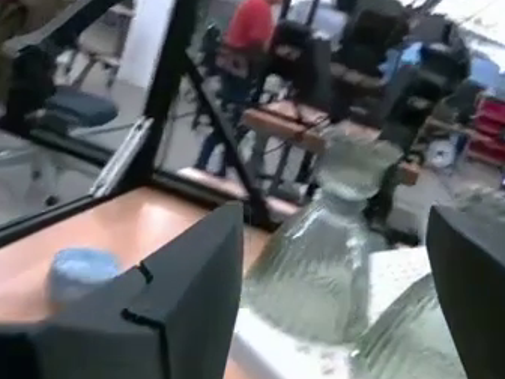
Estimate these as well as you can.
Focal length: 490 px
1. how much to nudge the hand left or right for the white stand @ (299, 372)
left 0.9 cm
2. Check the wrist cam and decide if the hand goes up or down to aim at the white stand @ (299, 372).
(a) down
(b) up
(a)
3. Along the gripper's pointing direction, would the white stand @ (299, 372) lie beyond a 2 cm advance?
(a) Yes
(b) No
(a)
